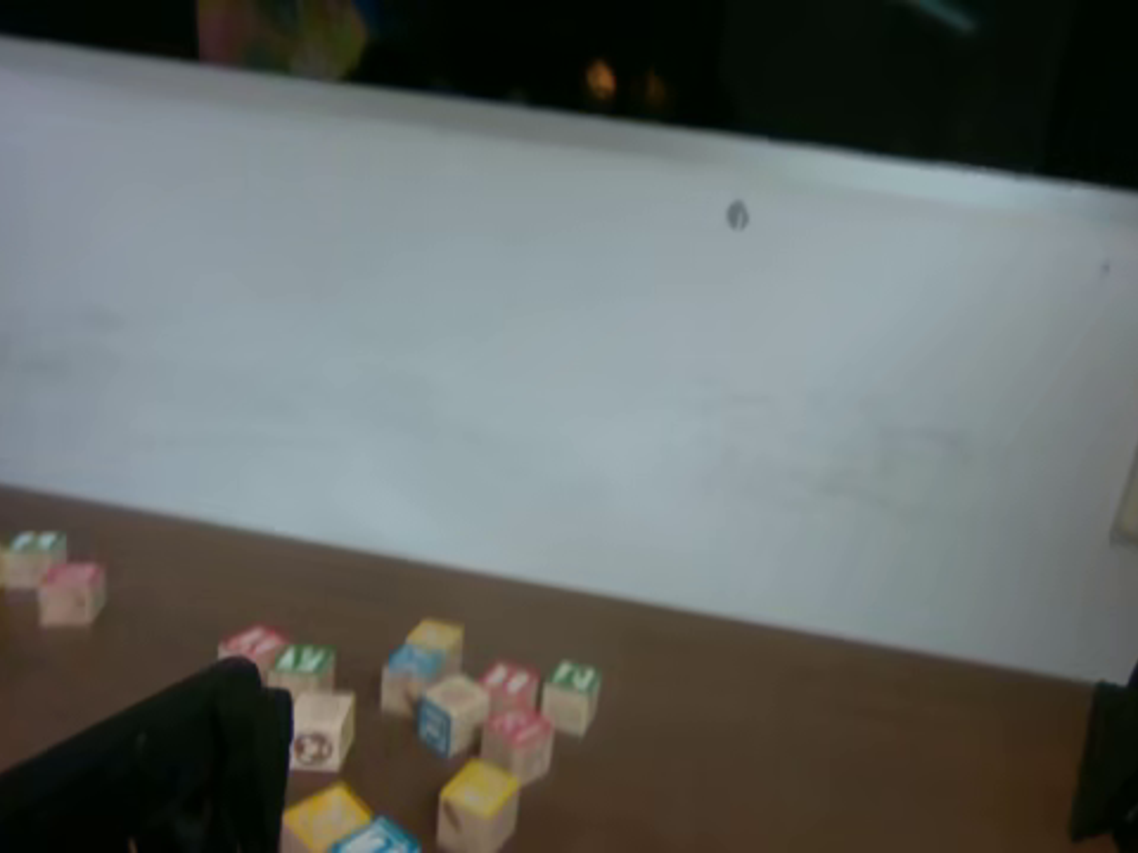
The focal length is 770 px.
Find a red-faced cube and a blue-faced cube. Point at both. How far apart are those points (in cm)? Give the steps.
Red-faced cube: at (520, 733), depth ≈ 43.9 cm
Blue-faced cube: at (456, 702), depth ≈ 45.5 cm
Difference in the image plane ≈ 4.2 cm
Depth difference = 45.5 - 43.9 = 1.6 cm
Total distance = sqrt(difference in the image plane^2 + depth difference^2) = sqrt(4.2^2 + 1.6^2) = 4.5 cm
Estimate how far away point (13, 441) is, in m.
0.701
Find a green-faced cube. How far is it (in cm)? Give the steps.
Pixel: (567, 707)
Edges: (561, 731), (578, 665)
Span in pixels = sqrt((578 - 561)^2 + (731 - 665)^2) = 68 px
Physical span ≈ 4.2 cm
Distance = focal length * physical span / span in pixels = 770 * 4.2 / 68 = 47.6 cm
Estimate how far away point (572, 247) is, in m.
0.606
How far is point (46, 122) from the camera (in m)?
0.623
